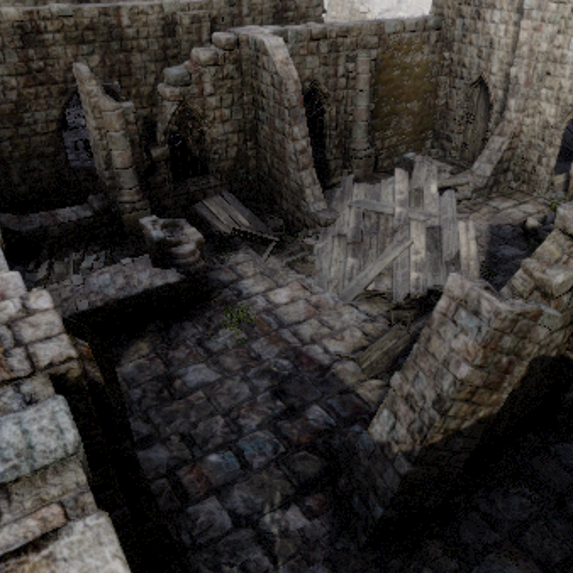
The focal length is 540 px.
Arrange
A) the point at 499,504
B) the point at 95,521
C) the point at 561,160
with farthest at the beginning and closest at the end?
the point at 561,160
the point at 499,504
the point at 95,521

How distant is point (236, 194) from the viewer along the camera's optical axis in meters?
21.8

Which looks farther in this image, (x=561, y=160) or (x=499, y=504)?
(x=561, y=160)

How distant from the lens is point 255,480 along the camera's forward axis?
10669 mm

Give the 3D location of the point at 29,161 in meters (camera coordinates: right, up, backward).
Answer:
(-9.42, 4.58, -20.92)

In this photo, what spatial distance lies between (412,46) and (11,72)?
50.5ft

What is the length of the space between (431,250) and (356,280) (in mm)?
2495

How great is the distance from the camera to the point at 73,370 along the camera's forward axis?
465cm

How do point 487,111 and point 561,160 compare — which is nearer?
point 487,111

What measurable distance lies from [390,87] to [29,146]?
14515 millimetres

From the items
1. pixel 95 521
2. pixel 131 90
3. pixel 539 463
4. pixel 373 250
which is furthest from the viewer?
pixel 131 90

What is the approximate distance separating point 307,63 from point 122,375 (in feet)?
45.2

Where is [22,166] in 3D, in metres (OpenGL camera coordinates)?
(-9.64, 4.38, -20.86)

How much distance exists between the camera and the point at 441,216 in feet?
56.2

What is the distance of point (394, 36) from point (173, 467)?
1904 centimetres

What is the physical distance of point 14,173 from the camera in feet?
68.3

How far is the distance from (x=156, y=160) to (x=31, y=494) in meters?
17.1

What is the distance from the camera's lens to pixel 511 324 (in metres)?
8.23

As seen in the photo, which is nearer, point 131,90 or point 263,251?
point 263,251

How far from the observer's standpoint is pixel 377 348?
13.3 metres

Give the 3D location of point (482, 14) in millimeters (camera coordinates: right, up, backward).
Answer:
(8040, 11056, -21984)

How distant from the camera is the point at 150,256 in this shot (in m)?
15.3

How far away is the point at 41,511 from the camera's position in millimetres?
3442
